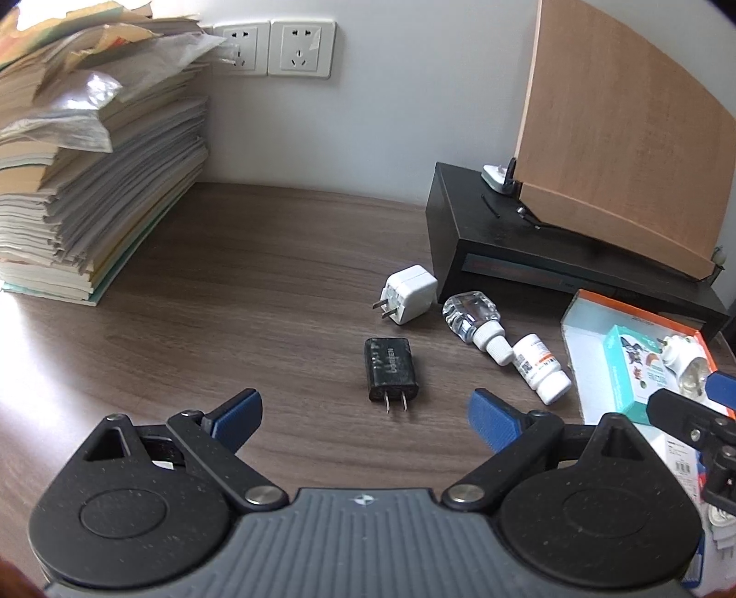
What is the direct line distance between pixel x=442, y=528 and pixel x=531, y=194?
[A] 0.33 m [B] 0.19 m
A
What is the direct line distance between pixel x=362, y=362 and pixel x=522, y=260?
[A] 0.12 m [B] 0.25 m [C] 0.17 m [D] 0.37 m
C
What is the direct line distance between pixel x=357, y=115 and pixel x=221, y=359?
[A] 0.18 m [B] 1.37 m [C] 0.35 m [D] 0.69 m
C
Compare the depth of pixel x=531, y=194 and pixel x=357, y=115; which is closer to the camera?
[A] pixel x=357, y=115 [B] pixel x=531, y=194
B
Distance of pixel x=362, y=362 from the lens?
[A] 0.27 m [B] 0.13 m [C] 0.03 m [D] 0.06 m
A
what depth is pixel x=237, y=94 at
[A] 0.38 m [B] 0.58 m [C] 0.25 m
A
